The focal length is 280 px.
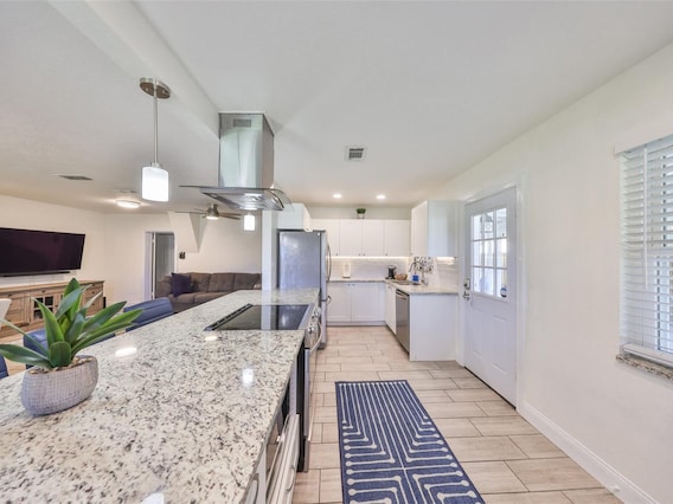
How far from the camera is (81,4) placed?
1.00 metres

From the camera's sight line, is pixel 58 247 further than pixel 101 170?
Yes

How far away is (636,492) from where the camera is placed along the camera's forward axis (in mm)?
1422

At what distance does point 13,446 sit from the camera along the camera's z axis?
68 centimetres

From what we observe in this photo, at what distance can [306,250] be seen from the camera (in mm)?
4021

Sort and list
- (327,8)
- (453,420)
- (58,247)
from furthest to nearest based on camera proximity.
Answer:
(58,247) → (453,420) → (327,8)

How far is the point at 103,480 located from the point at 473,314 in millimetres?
3245

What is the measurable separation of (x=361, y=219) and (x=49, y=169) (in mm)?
4458

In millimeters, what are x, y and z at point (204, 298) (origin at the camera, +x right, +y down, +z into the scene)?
(-2738, 978, 5782)

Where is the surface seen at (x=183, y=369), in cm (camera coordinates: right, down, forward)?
(-62, 48, 112)

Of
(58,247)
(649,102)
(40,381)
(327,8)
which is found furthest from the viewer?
(58,247)

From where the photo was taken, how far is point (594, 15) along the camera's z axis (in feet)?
3.83

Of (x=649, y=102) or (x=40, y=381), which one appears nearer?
(x=40, y=381)

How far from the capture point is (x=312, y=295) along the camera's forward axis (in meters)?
3.11

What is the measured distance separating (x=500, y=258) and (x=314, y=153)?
209cm

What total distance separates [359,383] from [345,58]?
110 inches

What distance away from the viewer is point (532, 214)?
217cm

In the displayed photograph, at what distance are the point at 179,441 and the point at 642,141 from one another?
2.34 m

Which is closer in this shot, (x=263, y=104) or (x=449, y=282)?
(x=263, y=104)

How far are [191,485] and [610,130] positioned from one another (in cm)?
245

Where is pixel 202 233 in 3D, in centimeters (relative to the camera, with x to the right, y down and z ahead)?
(-326, -44, 677)

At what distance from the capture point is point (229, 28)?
128 cm

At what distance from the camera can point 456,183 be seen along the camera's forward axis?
3546 mm
